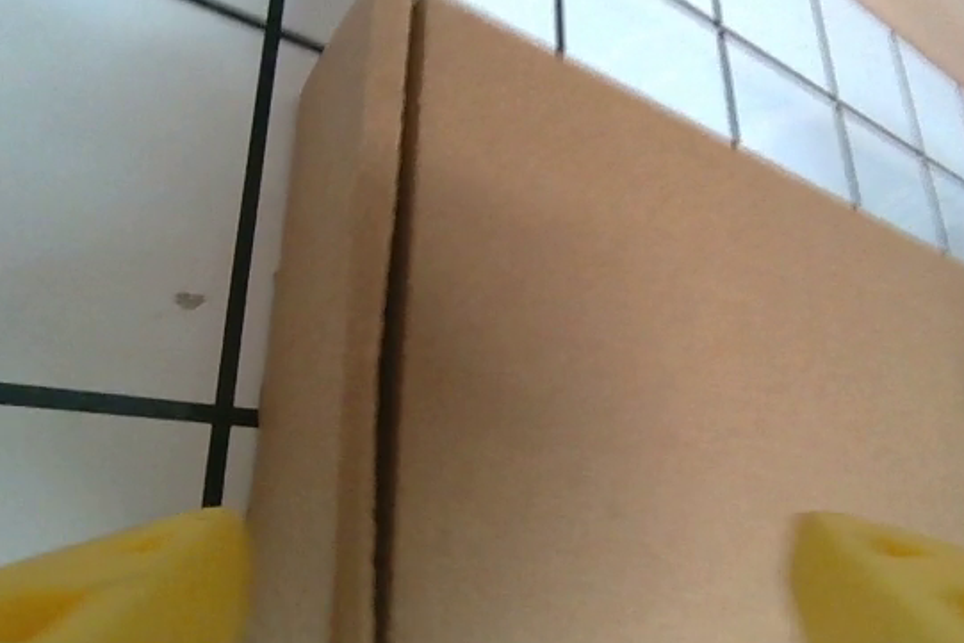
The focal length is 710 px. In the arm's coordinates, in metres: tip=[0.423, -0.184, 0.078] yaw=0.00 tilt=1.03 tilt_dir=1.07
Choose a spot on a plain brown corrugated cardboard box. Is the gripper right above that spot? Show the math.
Plain brown corrugated cardboard box: at (649, 351)
Where the gripper would land: (419, 551)
Offset right in the picture ≈ 0.056 m
Offset up in the picture ≈ 0.043 m
Picture right, in the arm's axes = (cos(yaw), sin(yaw)) = (cos(0.00), sin(0.00)) = (1.000, 0.000)
Picture up, in the arm's axes = (-sin(yaw), cos(yaw)) = (0.000, 1.000)
Move = offset right × picture right + offset up × picture up = 0.056 × (1.000, 0.000) + 0.043 × (0.000, 1.000) = (0.056, 0.043) m
New position = tip + move = (0.423, -0.184) + (0.056, 0.043) = (0.479, -0.141) m
Distance to move = √(0.056² + 0.043²) = 0.071 m
Lined up (within 0.02 m)? 0.071 ≥ 0.02, so no
